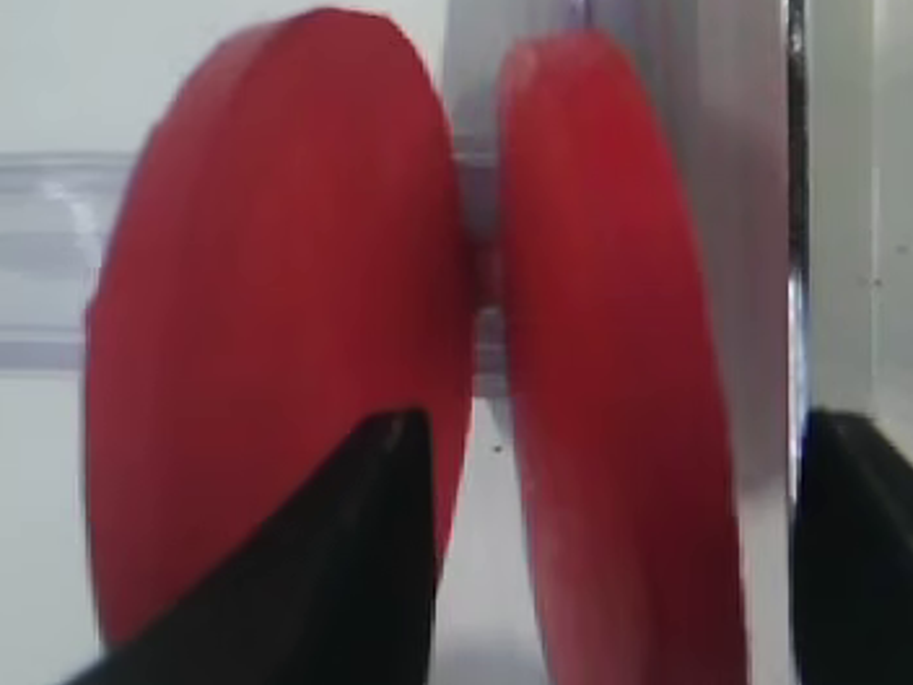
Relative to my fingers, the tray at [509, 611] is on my left.
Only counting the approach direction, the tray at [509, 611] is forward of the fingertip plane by 2.3 in.
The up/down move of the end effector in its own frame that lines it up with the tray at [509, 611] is 2.7 in down.
